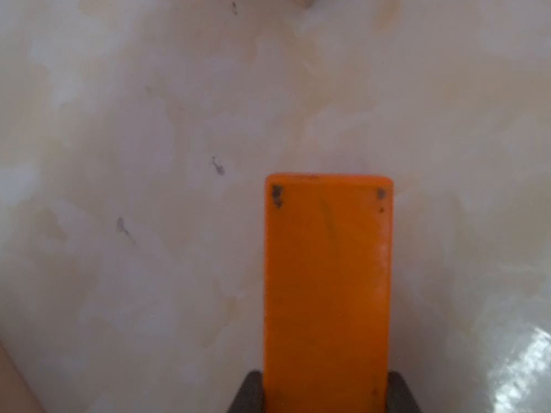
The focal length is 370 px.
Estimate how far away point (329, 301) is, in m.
0.08
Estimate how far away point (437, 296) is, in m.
0.10
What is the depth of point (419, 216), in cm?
10.7
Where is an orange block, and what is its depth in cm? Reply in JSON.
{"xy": [326, 212], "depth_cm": 8.1}
